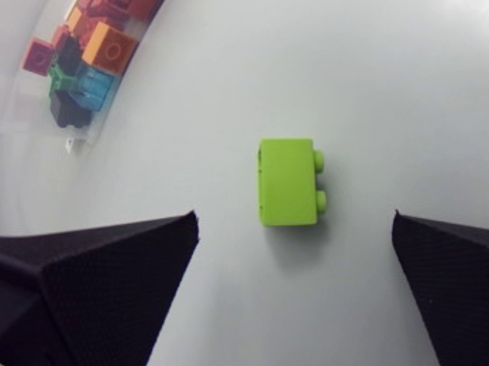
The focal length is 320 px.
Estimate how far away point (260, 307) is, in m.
0.141
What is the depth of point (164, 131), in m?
0.189
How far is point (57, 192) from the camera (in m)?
0.253
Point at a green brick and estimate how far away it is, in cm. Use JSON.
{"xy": [288, 182], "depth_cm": 11.2}
